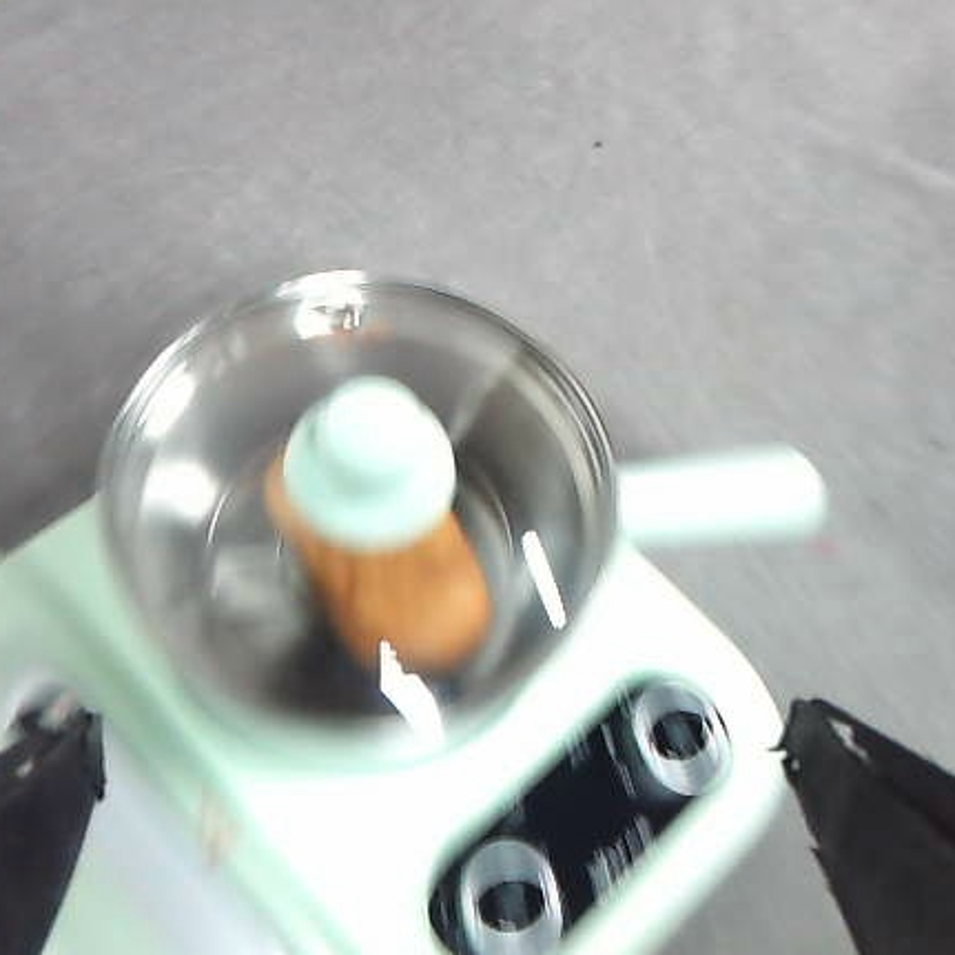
If you want to line up with the spot at pixel 386,572, is it a left or a right move? Format: JSON Answer: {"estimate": "left"}
How far are the tips of the gripper jaws from the lid knob at pixel 364,455? Use m. Round it. Format: JSON Answer: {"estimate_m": 0.15}
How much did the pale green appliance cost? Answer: Can't tell from the photo.
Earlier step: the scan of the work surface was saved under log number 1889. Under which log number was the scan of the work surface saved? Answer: The scan was saved under log number 1889.
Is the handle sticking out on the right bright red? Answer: No, it's pale mint green.
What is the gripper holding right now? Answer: Nothing; its jaws look open and empty.
